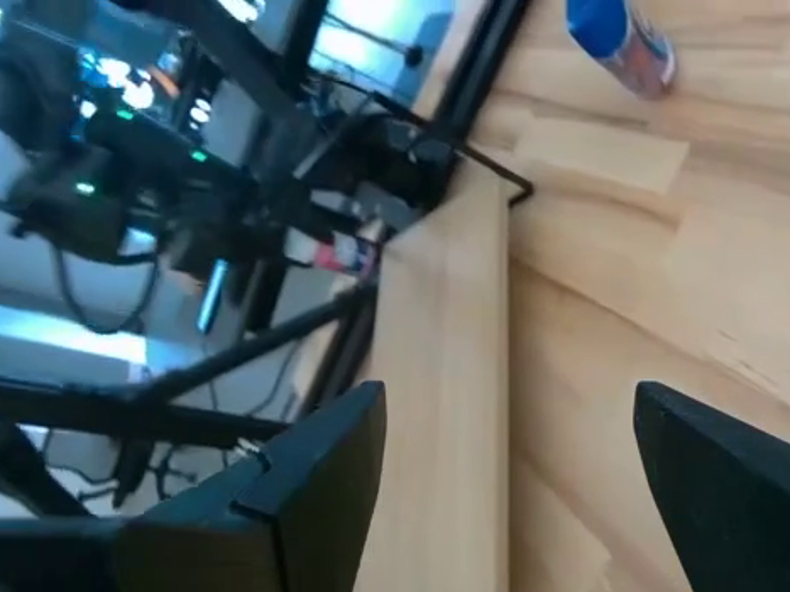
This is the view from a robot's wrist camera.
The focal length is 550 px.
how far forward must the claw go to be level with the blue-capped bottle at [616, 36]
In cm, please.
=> I'd say 33.4 centimeters.
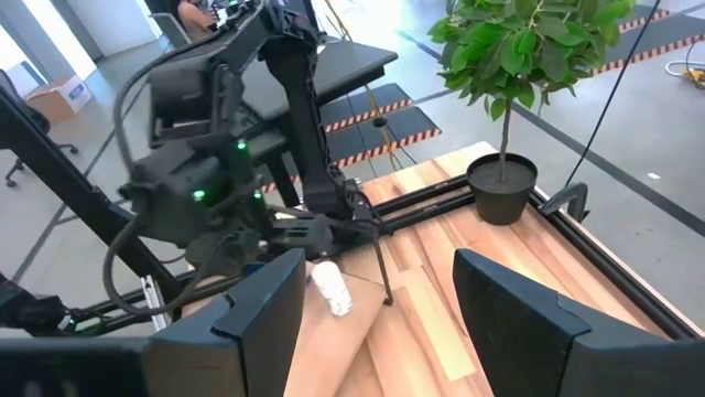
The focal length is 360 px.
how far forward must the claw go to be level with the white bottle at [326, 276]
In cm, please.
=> I'd say 35.3 centimeters.
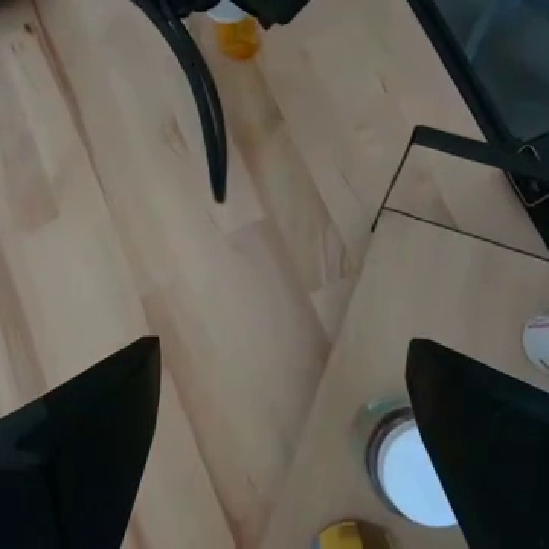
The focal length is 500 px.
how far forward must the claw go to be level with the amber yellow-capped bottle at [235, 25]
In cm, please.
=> I'd say 38.5 centimeters.
